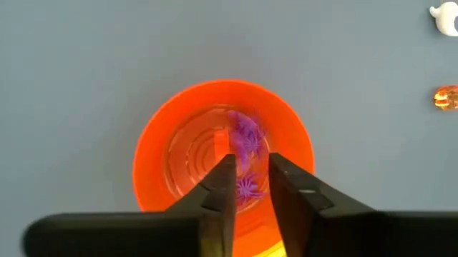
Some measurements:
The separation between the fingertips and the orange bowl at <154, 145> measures 8 centimeters.
